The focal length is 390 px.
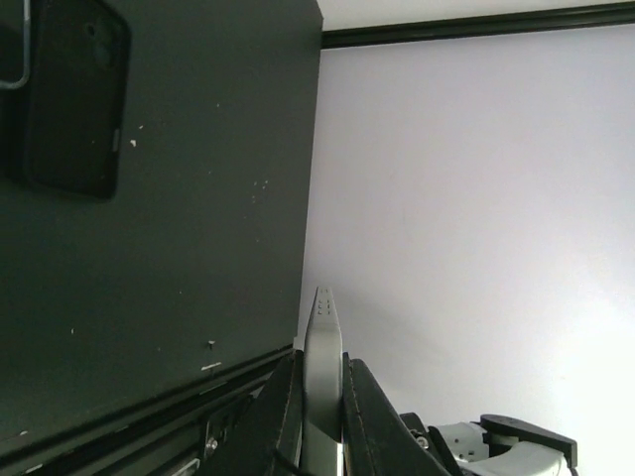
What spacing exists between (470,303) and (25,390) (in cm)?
71.7

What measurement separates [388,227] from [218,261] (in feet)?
1.47

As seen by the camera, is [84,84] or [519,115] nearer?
[84,84]

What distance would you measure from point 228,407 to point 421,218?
1.731 feet

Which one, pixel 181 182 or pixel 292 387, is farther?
pixel 181 182

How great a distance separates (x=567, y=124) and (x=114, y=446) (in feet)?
2.93

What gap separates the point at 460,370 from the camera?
2.505ft

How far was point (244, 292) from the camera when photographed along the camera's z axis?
558mm

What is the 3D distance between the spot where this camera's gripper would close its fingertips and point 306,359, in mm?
16

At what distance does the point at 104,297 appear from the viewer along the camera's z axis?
315 millimetres

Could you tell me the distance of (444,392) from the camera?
2.517 ft

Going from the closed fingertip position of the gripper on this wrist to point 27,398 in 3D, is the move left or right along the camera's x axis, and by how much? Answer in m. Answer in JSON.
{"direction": "left", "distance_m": 0.195}

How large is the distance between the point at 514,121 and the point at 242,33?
576mm

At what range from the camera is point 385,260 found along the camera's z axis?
828 mm

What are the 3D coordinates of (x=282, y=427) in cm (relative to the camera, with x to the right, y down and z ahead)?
(-0.6, 2.9, 6.1)

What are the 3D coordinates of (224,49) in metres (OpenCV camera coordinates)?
(-0.113, -0.232, 0.467)

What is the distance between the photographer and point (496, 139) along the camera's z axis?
796mm

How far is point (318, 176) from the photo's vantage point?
88.8 centimetres

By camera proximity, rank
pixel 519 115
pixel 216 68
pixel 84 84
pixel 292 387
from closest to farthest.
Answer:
pixel 292 387 → pixel 84 84 → pixel 216 68 → pixel 519 115

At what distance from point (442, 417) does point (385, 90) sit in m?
0.70

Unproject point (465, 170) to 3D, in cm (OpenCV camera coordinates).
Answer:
(30.6, -14.8, 80.6)

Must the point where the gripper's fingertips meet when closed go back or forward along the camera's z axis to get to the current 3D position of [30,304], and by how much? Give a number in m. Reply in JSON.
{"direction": "forward", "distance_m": 0.159}

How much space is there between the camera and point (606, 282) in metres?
0.71

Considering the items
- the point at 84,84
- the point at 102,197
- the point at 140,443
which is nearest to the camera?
the point at 84,84

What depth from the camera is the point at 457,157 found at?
2.670ft

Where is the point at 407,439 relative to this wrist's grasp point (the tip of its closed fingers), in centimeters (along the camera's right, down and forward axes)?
(1.2, -0.4, -3.9)

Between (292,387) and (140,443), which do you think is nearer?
(292,387)
